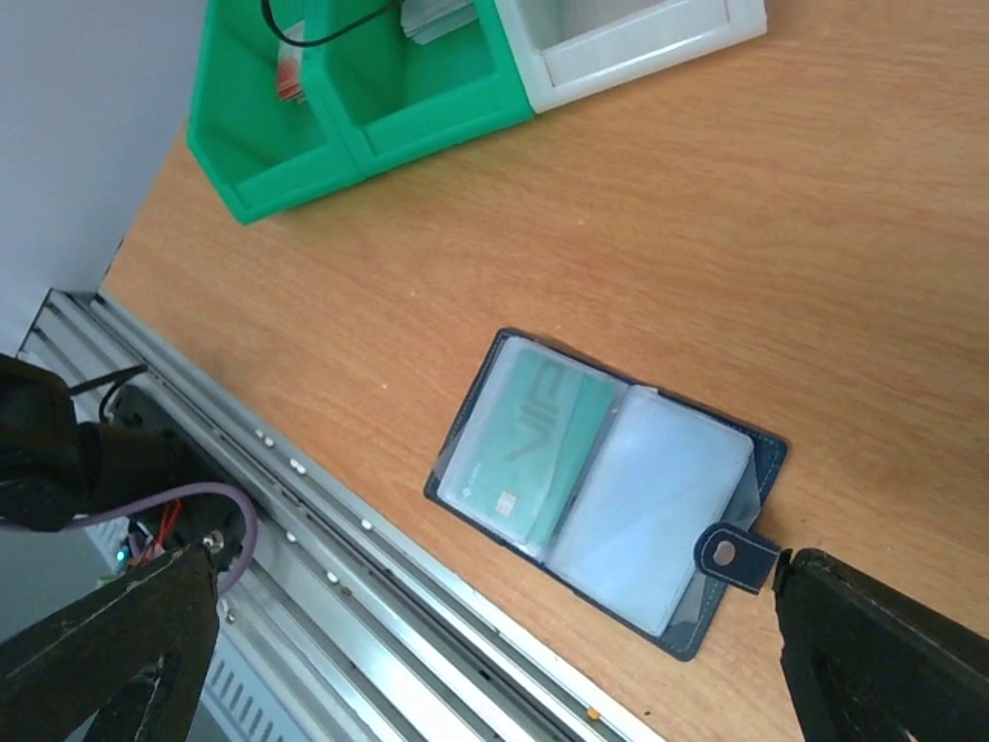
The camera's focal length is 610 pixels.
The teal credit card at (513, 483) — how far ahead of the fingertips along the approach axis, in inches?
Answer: 7.0 in.
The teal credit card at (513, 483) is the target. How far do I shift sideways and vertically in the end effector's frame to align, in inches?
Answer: 0.4 in to the right / 4.4 in down.
